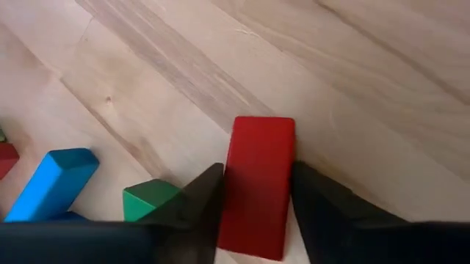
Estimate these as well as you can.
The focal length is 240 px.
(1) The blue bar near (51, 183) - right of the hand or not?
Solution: no
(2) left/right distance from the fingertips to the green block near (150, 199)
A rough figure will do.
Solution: left 0.04 metres
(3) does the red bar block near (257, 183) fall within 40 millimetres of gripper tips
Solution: yes
